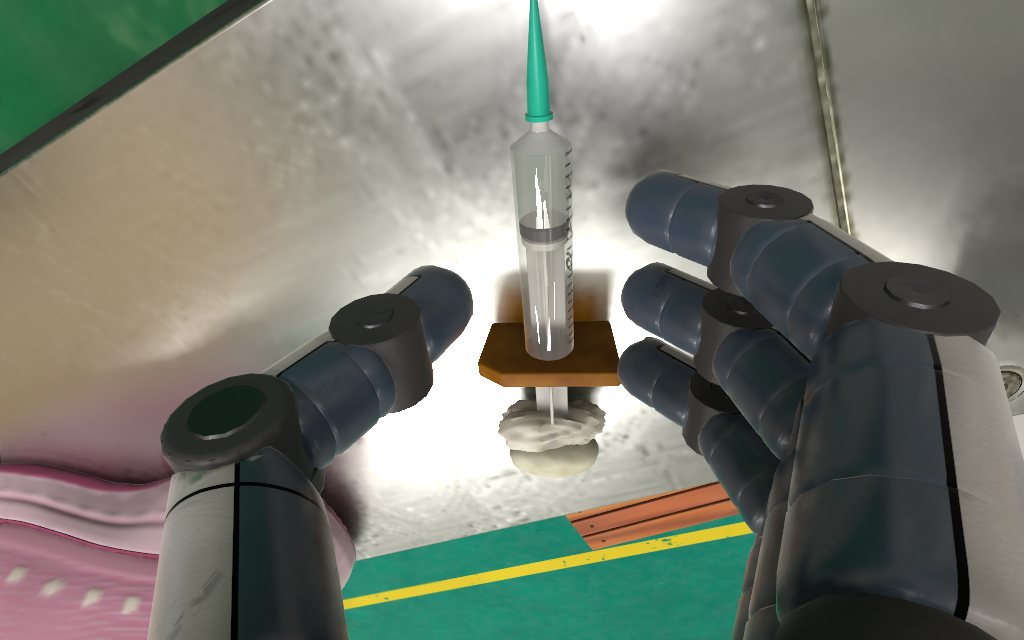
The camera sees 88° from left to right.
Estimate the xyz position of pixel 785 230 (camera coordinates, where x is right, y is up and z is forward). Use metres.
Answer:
(0.045, 0.015, 0.088)

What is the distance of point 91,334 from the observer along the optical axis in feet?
0.689

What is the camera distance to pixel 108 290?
0.197 m

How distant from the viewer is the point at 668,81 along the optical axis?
5.60 inches

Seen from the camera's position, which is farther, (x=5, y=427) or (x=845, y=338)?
(x=5, y=427)

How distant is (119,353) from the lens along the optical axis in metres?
0.215

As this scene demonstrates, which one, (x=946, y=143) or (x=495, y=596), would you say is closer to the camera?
(x=946, y=143)

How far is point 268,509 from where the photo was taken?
0.248ft

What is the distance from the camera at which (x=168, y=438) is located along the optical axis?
87mm

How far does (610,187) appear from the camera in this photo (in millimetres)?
160

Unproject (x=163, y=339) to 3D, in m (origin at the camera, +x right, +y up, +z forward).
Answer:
(-0.136, -0.008, 0.209)

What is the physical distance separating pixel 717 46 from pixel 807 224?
7.3 cm

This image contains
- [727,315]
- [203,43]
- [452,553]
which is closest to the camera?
[727,315]

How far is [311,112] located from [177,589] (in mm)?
129

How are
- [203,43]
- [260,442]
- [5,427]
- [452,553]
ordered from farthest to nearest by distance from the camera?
[452,553] → [5,427] → [203,43] → [260,442]

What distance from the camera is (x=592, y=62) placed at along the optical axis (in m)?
0.141

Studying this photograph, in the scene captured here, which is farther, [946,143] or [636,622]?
[636,622]

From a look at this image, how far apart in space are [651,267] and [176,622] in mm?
108

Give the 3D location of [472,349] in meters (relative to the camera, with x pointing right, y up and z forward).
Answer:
(-0.015, -0.011, 0.200)

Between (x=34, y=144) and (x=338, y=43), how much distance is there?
13.8 cm

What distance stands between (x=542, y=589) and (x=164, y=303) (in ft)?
6.164

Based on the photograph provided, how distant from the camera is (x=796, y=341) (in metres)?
0.082

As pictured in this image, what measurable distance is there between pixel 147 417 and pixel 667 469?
22.9 centimetres
